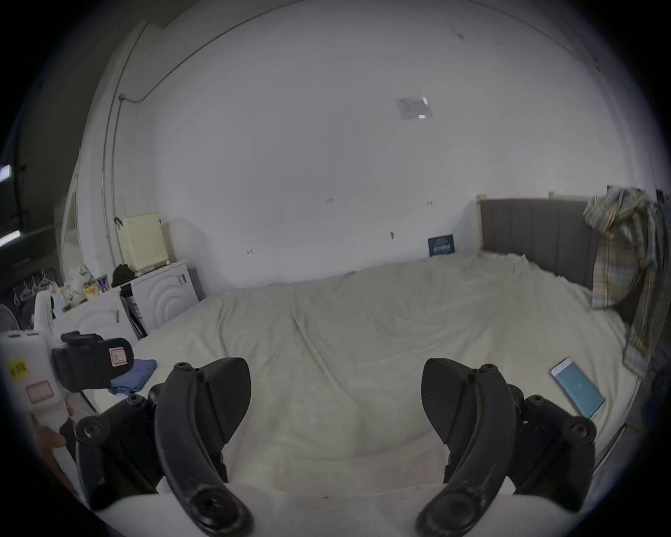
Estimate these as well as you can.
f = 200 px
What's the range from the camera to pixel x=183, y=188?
Maybe 1.285 meters.
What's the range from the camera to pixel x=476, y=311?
Maybe 0.482 meters.
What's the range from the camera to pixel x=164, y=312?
Maybe 1.031 meters.
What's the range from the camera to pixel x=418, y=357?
Maybe 0.410 meters.
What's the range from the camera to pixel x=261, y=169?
Maybe 1.172 meters.
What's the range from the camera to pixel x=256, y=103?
Maybe 1.028 meters.
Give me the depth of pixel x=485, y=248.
0.963 meters or so.
